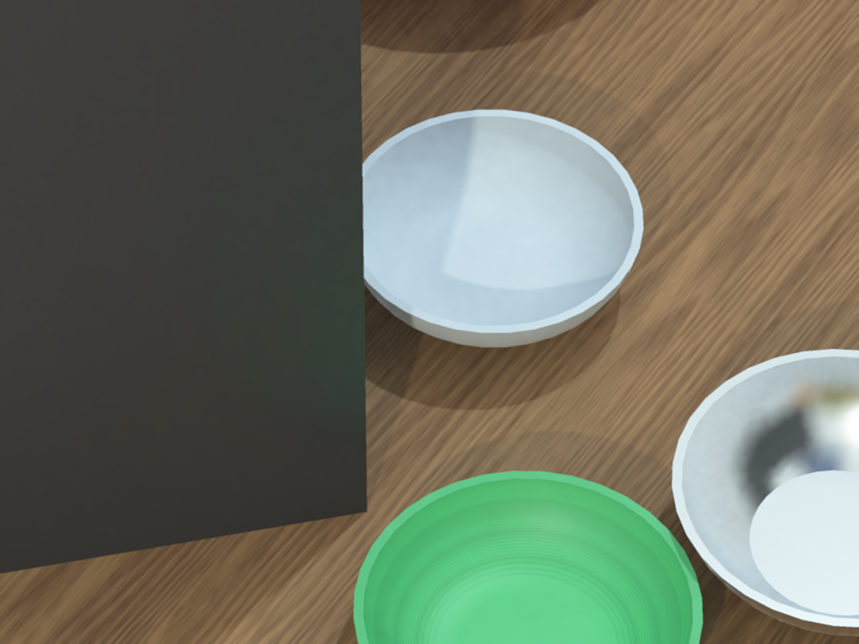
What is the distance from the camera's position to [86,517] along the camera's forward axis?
121.8cm

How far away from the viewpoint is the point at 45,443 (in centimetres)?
118.7

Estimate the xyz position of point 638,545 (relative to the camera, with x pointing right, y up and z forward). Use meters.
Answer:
(0.065, -0.070, 1.216)

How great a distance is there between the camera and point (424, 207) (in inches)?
52.05

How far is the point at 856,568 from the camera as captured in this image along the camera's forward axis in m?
1.228

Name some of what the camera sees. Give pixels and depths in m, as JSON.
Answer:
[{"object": "bowl", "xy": [497, 227], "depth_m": 1.321}]

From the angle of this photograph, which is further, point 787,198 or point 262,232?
point 787,198

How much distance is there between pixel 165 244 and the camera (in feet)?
3.710

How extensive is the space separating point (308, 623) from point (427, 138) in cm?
19.0

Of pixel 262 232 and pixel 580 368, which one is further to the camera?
pixel 580 368

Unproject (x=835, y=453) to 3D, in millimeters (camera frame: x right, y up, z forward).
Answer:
(130, -42, 1254)

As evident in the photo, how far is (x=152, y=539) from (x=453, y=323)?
0.120 m

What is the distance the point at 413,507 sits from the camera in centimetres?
121.6

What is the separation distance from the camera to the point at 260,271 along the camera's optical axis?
1.149 m

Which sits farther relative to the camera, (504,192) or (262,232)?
(504,192)

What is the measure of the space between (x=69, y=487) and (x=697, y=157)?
271 millimetres

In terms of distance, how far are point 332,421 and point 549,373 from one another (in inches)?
4.08

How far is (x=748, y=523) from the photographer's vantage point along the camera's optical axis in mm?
1238
